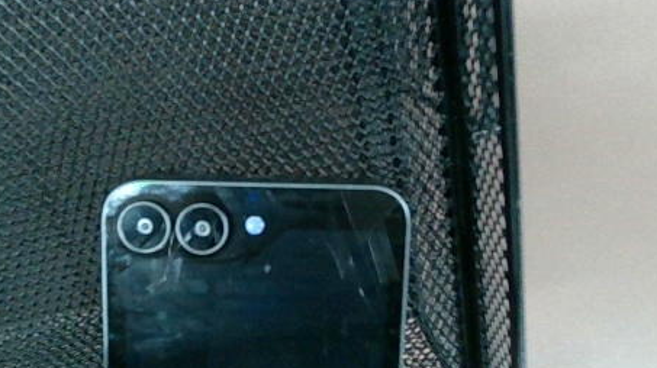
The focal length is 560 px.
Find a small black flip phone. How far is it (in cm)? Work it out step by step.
Location: (255, 342)
Endpoints: (105, 344), (403, 344)
Size in the image = 403 − 105 = 298 px
Physical size ≈ 7.2 cm
Distance = focal length × physical size / size in the image = 560 × 7.2 / 298 = 13.5 cm
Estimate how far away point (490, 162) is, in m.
0.134
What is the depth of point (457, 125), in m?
0.140
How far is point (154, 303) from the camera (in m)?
0.131
